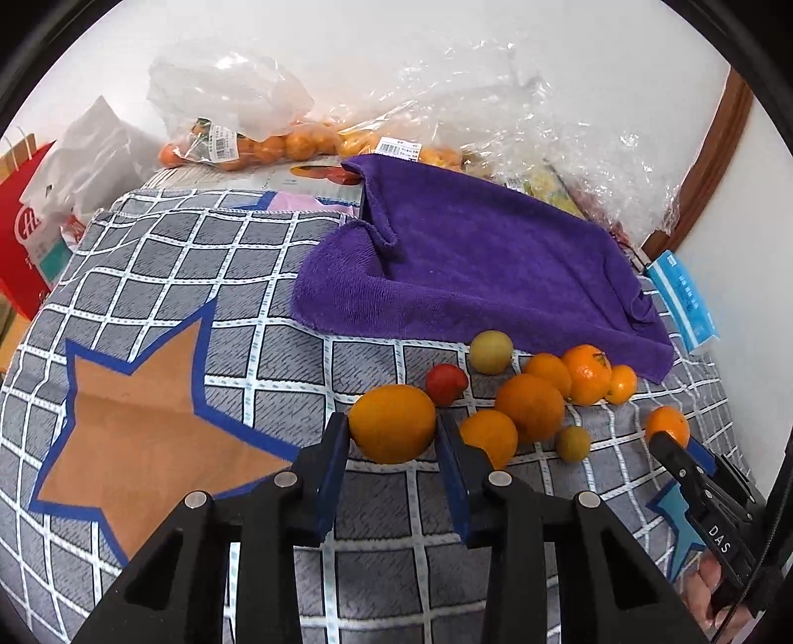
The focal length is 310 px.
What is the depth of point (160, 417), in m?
0.123
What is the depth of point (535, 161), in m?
0.330
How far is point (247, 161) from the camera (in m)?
0.282
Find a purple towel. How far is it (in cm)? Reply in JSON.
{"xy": [455, 255], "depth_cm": 24.8}
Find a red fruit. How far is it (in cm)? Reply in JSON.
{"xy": [444, 383], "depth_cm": 15.9}
